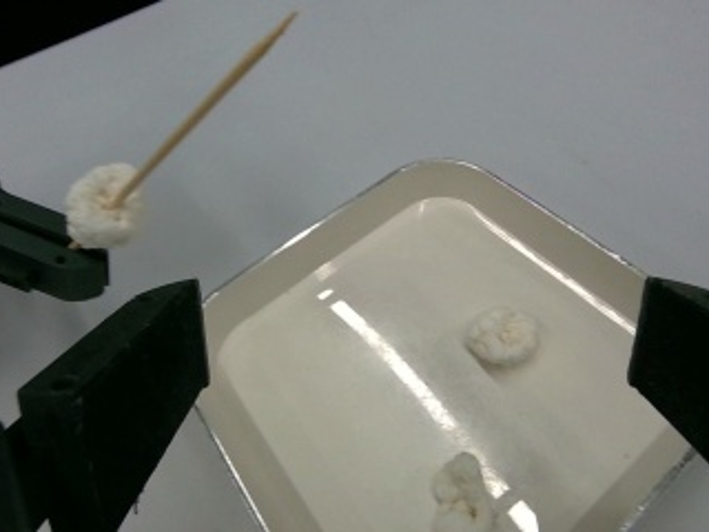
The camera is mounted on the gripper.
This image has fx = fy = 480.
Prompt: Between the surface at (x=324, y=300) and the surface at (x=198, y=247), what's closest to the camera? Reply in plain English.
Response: Between the surface at (x=324, y=300) and the surface at (x=198, y=247), the lens is nearest to the surface at (x=324, y=300).

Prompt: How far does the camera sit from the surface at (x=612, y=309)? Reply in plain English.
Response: The distance between the camera and the surface at (x=612, y=309) comes out to 17.5 centimeters.

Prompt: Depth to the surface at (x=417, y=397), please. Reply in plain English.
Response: Looking through the camera, the surface at (x=417, y=397) is about 17.0 centimeters away.

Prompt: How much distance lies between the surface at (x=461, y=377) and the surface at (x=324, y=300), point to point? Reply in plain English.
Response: From the surface at (x=461, y=377) to the surface at (x=324, y=300) it is 6.6 centimeters.

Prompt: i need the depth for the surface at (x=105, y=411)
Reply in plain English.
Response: The photo places the surface at (x=105, y=411) at a depth of 6.3 centimeters.

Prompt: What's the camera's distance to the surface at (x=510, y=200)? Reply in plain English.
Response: The camera is separated from the surface at (x=510, y=200) by 20.0 centimeters.

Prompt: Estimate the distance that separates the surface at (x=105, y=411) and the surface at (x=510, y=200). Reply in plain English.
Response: The estimated distance from the surface at (x=510, y=200) to the surface at (x=105, y=411) is 17.4 centimeters.

